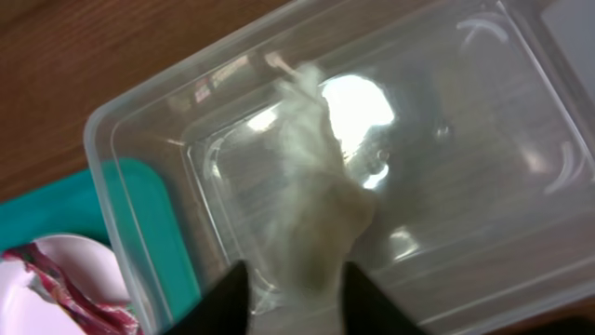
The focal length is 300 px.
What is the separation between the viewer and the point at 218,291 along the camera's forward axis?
0.07 m

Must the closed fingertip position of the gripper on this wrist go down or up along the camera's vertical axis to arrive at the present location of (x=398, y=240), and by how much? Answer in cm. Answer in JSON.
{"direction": "down", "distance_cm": 2.5}

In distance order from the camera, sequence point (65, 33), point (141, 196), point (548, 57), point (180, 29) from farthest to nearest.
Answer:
1. point (65, 33)
2. point (180, 29)
3. point (141, 196)
4. point (548, 57)

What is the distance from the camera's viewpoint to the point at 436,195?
9.42 inches

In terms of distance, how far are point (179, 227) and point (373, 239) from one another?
16.6 centimetres

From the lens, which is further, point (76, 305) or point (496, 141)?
point (76, 305)

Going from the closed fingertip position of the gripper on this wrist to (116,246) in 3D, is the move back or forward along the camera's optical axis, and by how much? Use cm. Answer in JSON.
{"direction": "forward", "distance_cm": 7.4}

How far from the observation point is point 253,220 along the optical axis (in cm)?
26.1

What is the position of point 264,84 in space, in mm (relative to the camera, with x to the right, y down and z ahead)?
(-25, -69, 252)

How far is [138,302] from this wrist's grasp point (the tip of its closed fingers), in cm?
11.7

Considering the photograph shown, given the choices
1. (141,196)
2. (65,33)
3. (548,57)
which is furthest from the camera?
(65,33)

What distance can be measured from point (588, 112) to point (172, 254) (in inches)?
13.28

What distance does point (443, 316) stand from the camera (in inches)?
9.28

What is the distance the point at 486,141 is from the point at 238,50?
198 millimetres

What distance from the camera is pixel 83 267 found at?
0.905ft

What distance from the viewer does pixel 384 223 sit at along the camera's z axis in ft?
0.80

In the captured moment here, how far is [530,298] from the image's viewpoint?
0.743 ft

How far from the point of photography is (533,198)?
22.8cm

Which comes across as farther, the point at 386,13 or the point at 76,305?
the point at 76,305

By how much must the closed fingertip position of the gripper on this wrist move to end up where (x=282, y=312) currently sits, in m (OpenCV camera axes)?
(-0.011, 0.089, 0.160)

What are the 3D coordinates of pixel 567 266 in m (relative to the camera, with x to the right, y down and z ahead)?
(0.204, 0.075, 0.223)

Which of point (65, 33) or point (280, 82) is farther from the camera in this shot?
point (65, 33)

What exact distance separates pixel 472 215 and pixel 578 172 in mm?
80

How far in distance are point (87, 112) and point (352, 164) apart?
0.27 m

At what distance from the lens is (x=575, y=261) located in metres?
0.22

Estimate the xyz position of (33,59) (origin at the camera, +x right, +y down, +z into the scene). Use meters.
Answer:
(-0.277, -0.114, 0.317)

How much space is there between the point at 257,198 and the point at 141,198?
0.10 metres
